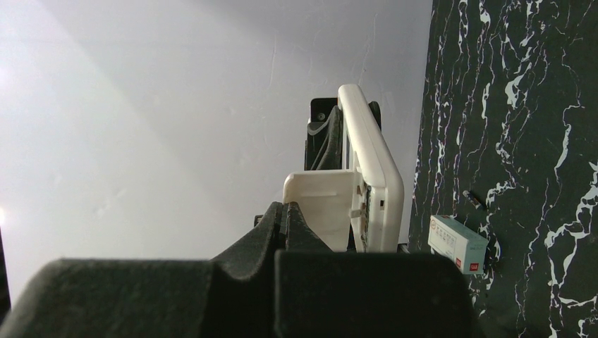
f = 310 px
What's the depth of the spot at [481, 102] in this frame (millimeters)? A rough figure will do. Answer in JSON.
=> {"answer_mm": 468}
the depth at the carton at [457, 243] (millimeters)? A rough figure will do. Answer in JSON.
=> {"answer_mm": 471}
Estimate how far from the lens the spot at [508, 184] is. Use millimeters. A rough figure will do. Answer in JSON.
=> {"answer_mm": 409}
